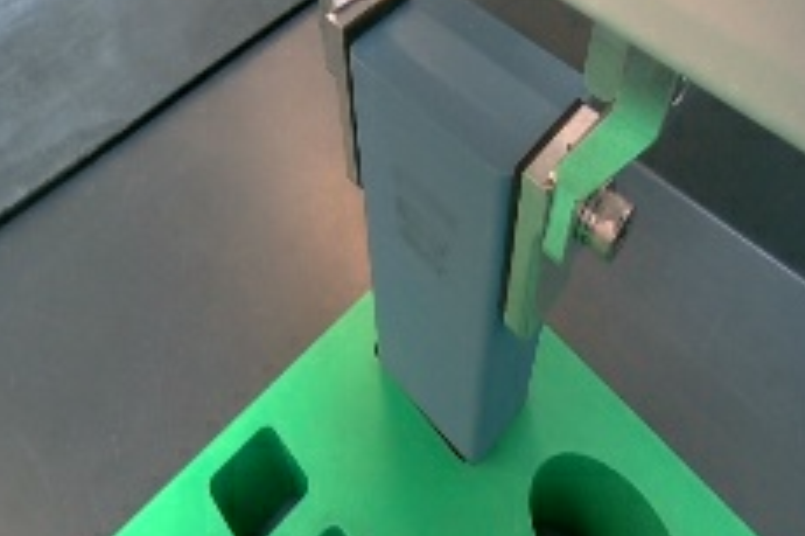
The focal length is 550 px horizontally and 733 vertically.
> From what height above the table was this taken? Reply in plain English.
It's 22.4 centimeters up.
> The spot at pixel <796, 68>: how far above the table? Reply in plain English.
Its height is 18.4 centimeters.
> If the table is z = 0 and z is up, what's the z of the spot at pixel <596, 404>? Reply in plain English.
Its height is 4.9 centimeters.
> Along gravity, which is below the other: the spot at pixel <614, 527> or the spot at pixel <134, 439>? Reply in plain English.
It's the spot at pixel <134, 439>.
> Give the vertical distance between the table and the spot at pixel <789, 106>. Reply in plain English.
It's 18.1 centimeters up.
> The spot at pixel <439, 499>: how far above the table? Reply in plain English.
It's 4.9 centimeters up.
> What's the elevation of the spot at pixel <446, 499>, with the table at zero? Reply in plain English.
It's 4.9 centimeters up.
